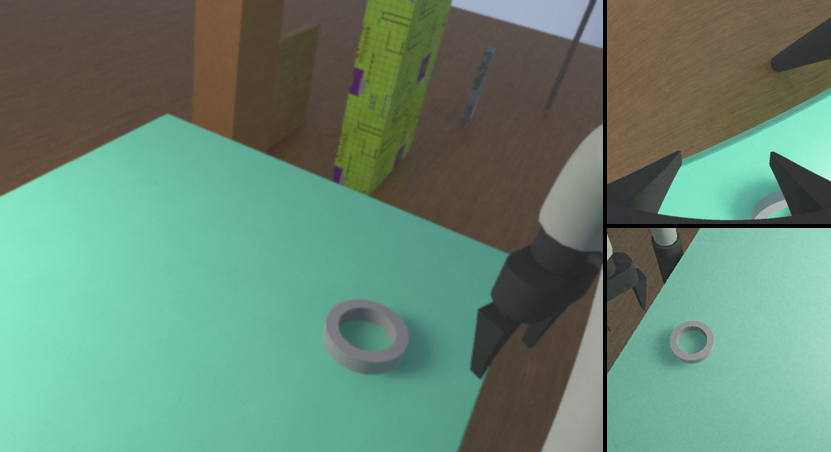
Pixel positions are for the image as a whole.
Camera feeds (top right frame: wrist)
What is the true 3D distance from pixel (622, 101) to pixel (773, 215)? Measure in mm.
998

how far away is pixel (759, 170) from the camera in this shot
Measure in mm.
218

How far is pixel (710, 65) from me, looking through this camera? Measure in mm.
838

